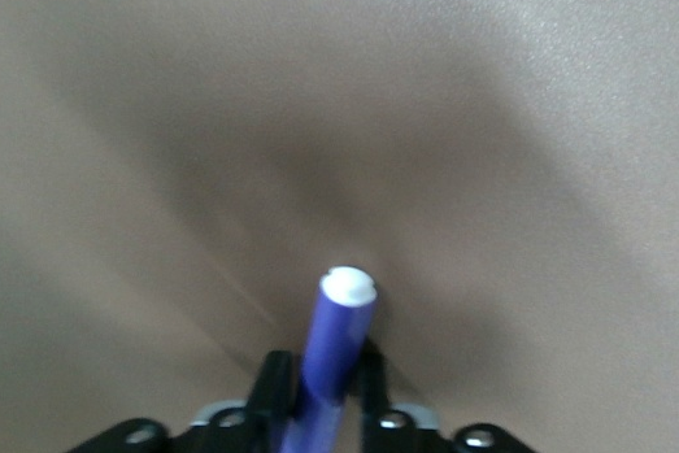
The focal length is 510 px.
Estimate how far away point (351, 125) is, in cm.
13.3
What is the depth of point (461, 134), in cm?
13.0
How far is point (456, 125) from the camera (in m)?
0.130
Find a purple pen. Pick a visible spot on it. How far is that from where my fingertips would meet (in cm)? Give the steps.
Where the fingertips would meet: pixel (321, 384), depth ≈ 16.4 cm
Purple pen: pixel (342, 318), depth ≈ 13.8 cm
Ahead = object depth - fingertip depth = 13.8 - 16.4 = -2.6 cm
Right of the fingertips ≈ 0.7 cm
Down from the fingertips ≈ -2.8 cm
Total distance = √(ahead² + right² + down²) = √((-2.6)² + 0.7² + (-2.8)²) = 3.9 cm
